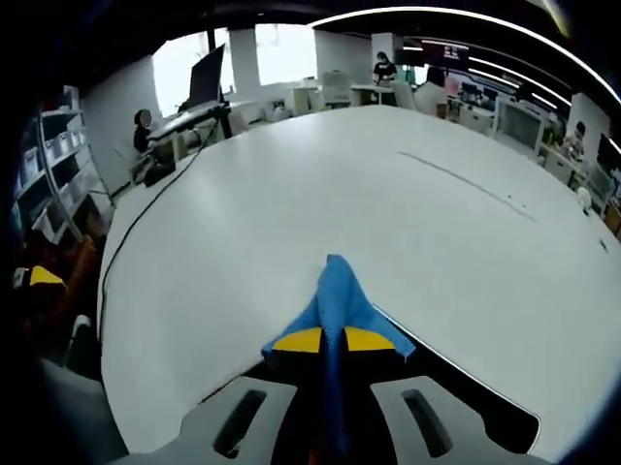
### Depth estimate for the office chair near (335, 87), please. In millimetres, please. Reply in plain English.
The depth is 2639 mm.

